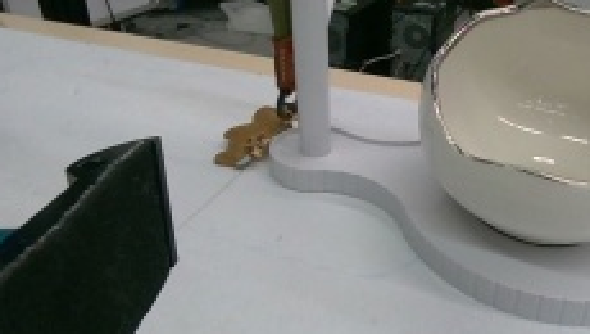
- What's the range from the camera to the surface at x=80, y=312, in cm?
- The camera is 7.0 cm from the surface at x=80, y=312.
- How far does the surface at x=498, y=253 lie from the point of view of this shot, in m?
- Roughly 0.265 m from the viewpoint.
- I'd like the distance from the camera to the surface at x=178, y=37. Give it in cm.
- Estimated at 259.1 cm.
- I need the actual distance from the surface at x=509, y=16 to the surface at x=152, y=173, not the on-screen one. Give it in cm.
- I get 25.6 cm.
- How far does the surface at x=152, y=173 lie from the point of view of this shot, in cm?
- The depth is 8.7 cm.
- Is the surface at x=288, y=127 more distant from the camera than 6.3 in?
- yes
